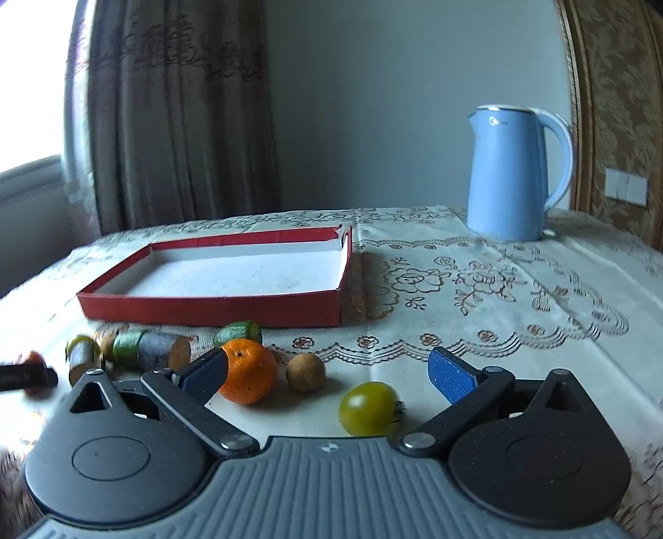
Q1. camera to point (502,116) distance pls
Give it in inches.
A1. 15.6 inches.

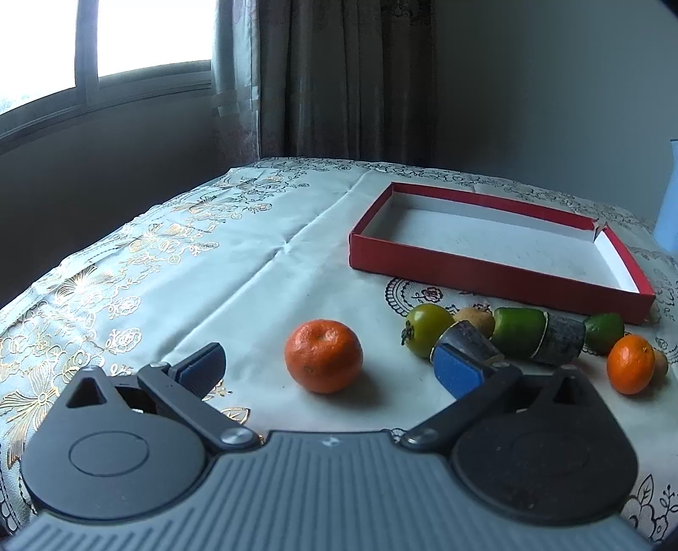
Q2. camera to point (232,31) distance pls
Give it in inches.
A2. 24.9 inches.

